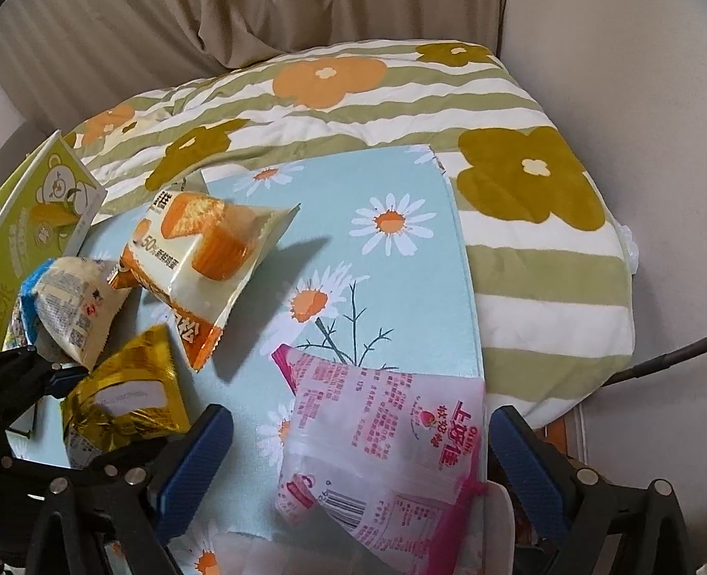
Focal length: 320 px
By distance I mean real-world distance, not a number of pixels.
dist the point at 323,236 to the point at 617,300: 408 mm.
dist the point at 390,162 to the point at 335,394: 188 mm.
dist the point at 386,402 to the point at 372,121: 588 mm.
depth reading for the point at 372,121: 564 mm.
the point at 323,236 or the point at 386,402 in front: The point at 386,402.
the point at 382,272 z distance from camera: 178 mm.
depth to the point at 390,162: 232 mm.
